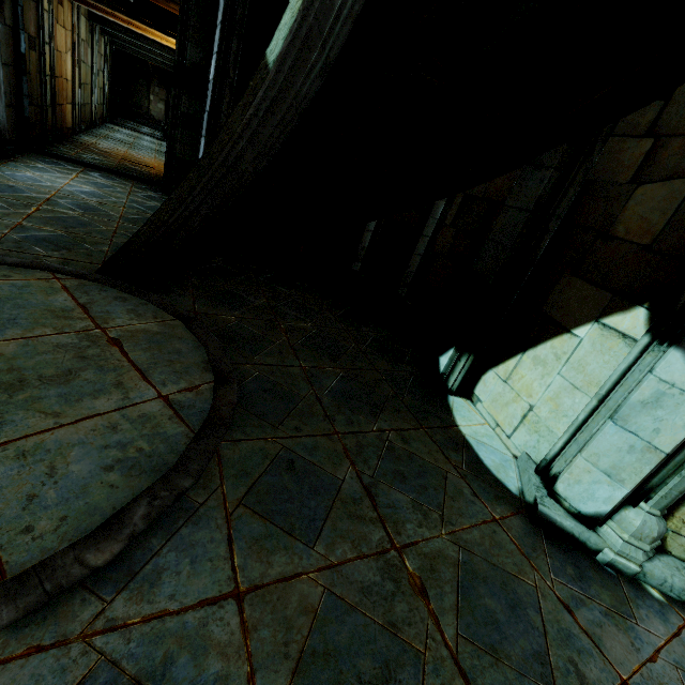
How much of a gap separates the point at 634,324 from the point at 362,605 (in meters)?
2.69

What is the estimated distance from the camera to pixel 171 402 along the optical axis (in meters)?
2.47

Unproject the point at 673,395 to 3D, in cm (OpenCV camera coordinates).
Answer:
(210, 34, 218)

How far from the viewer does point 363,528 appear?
6.90 ft

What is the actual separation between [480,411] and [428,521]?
1.90 meters

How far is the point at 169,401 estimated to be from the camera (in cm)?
247

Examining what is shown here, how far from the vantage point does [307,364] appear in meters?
3.55

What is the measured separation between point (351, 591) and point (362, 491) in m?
0.64

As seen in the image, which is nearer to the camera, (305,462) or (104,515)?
(104,515)

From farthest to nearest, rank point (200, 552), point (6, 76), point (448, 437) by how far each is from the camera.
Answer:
1. point (6, 76)
2. point (448, 437)
3. point (200, 552)

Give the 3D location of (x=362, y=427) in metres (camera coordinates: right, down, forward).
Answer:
(0.17, 0.73, 2.95)

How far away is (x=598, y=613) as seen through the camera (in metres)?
2.13

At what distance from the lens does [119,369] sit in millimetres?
2584

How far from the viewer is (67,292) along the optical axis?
3238 millimetres

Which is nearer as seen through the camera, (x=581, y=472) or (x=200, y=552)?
(x=200, y=552)

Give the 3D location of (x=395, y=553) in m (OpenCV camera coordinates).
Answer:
(0.31, 1.25, 2.03)

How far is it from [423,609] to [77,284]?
13.1 feet

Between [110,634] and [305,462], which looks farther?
[305,462]

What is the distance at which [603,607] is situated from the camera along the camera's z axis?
2182 mm

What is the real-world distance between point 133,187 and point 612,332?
899 cm

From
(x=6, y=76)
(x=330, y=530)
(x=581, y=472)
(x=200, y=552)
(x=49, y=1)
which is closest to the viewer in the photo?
(x=200, y=552)

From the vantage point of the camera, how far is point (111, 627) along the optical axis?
1.35 metres

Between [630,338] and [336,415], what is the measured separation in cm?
235
